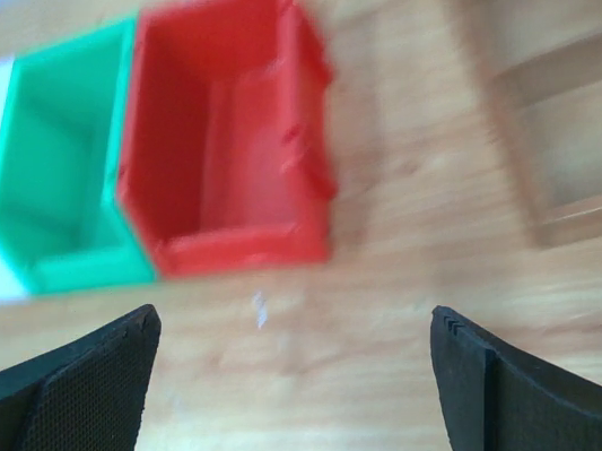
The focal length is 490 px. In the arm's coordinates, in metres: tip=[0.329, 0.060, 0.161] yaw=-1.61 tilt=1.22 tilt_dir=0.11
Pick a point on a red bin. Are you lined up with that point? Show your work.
Red bin: at (228, 183)
Spot straight below the gripper: (402, 364)
Offset right in the image ≈ -0.121 m
Offset up in the image ≈ 0.134 m
Image right, in the arm's axes = (cos(yaw), sin(yaw)) = (cos(-1.61), sin(-1.61)) = (-0.039, -0.999)
Image up, in the arm's axes = (-sin(yaw), cos(yaw)) = (0.999, -0.039)
Move = offset right × image right + offset up × image up = -0.121 × (-0.039, -0.999) + 0.134 × (0.999, -0.039) = (0.139, 0.116) m
Goal = tip + move = (0.329, 0.060) + (0.139, 0.116) = (0.468, 0.176) m
Length of the move = √(0.139² + 0.116²) = 0.181 m
Lined up (within 0.02 m)? 0.181 ≥ 0.02, so no
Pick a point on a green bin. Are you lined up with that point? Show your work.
Green bin: at (54, 228)
Spot straight below the gripper: (402, 364)
Offset right in the image ≈ -0.265 m
Offset up in the image ≈ 0.111 m
Image right, in the arm's axes = (cos(yaw), sin(yaw)) = (cos(-1.61), sin(-1.61)) = (-0.039, -0.999)
Image up, in the arm's axes = (-sin(yaw), cos(yaw)) = (0.999, -0.039)
Move = offset right × image right + offset up × image up = -0.265 × (-0.039, -0.999) + 0.111 × (0.999, -0.039) = (0.121, 0.260) m
Goal = tip + move = (0.329, 0.060) + (0.121, 0.260) = (0.450, 0.320) m
Length of the move = √(0.121² + 0.260²) = 0.287 m
Lined up (within 0.02 m)? 0.287 ≥ 0.02, so no
